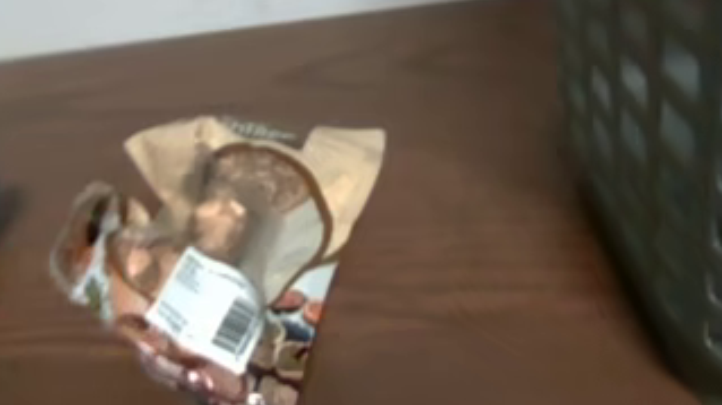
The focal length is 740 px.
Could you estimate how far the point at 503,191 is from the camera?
40.2 cm

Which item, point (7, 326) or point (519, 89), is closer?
point (7, 326)

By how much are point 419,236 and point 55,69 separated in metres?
0.38

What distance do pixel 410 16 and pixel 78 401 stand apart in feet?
1.33

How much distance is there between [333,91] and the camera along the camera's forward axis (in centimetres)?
51.1

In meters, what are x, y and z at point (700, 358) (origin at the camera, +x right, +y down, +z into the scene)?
(0.116, 0.053, 0.264)

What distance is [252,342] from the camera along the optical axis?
0.31m

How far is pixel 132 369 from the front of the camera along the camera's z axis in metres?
0.33

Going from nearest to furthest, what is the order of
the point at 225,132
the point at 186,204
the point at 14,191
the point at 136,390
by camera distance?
the point at 136,390 → the point at 186,204 → the point at 225,132 → the point at 14,191

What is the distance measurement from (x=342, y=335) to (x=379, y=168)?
12.5 cm

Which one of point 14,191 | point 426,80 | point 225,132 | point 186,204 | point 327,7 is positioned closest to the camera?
point 186,204

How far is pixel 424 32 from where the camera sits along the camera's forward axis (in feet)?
1.88

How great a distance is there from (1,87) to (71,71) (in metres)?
0.06

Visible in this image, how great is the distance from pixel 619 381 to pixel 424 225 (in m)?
0.12

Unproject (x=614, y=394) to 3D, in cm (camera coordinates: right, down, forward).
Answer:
(9.7, 7.3, 29.6)

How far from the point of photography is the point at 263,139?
0.40 metres

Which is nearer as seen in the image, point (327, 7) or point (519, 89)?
point (519, 89)

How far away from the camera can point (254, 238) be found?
13.94 inches

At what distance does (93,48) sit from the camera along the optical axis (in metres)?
0.62

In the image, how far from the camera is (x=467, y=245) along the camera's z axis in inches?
14.65

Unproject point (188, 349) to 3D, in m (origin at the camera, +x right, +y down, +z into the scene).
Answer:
(-0.072, 0.061, 0.306)

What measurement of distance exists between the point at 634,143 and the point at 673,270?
0.05 m

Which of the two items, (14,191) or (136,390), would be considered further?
(14,191)
